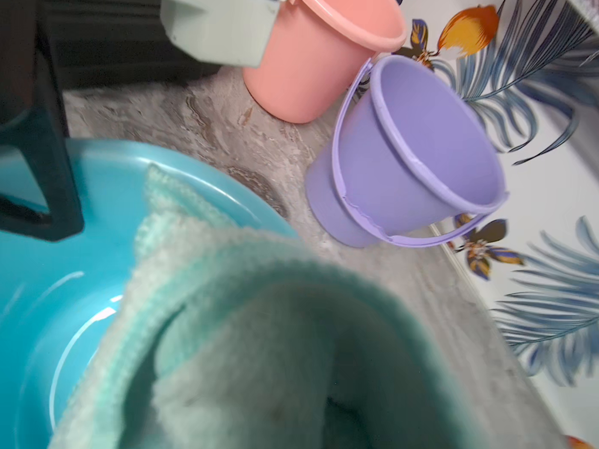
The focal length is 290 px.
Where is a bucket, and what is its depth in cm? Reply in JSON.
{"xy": [406, 169], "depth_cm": 29.5}
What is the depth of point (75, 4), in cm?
31.8
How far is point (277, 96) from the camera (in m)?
0.455
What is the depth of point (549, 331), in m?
0.499
